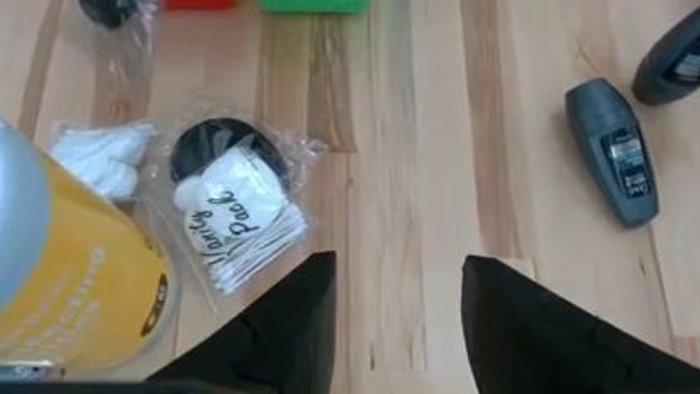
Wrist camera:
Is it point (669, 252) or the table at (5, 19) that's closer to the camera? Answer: point (669, 252)
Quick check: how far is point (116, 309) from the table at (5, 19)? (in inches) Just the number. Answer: 12.9
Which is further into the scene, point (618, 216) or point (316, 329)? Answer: point (618, 216)
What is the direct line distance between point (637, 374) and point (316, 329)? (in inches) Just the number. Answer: 1.6
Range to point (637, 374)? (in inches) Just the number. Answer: 2.4
